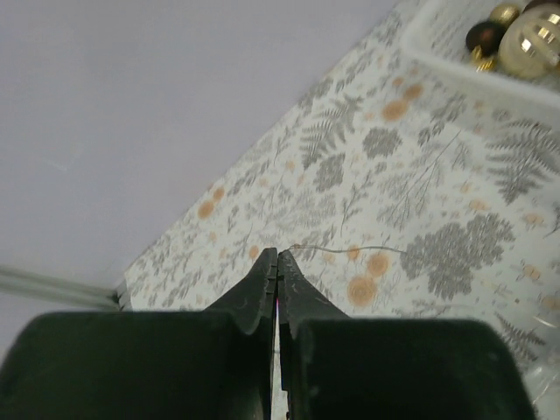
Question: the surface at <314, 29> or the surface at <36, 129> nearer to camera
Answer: The surface at <36, 129>

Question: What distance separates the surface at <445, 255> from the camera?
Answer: Approx. 16.3in

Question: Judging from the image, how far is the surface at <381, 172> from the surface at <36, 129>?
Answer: Approx. 19.5in

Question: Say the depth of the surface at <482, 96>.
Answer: Approx. 18.0in

